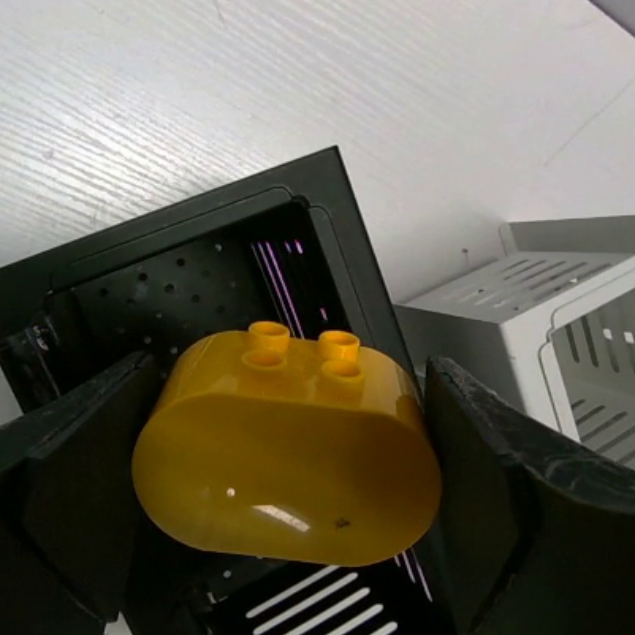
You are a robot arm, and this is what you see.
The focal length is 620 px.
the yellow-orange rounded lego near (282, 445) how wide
Somewhere near 5.6 cm.
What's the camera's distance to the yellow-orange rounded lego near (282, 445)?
About 12.2 cm from the camera.
